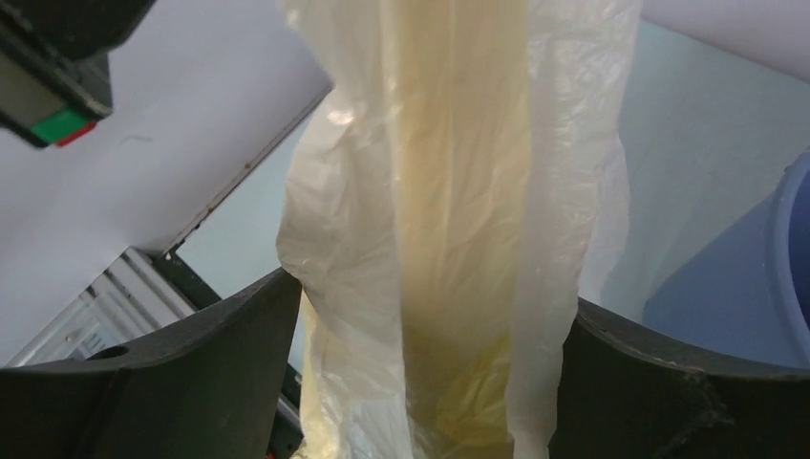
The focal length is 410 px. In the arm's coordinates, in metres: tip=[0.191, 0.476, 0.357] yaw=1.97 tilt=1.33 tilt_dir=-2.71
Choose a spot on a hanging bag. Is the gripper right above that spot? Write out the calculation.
Hanging bag: pixel (449, 191)
Spot straight below the gripper: (404, 276)
Gap right in the image ≈ 0.020 m
Gap up in the image ≈ -0.002 m
Image right, in the arm's axes = (cos(yaw), sin(yaw)) = (cos(1.97), sin(1.97)) = (-0.389, 0.921)
Image up, in the arm's axes = (-sin(yaw), cos(yaw)) = (-0.921, -0.389)
Move = gap right × image right + gap up × image up = 0.020 × (-0.389, 0.921) + (-0.002) × (-0.921, -0.389) = (-0.006, 0.019) m
Target = tip + move = (0.191, 0.476) + (-0.006, 0.019) = (0.185, 0.495) m
Distance to move = √((-0.006)² + 0.019²) = 0.01992 m
Lined up (within 0.02 m)? 0.01992 < 0.02, so yes
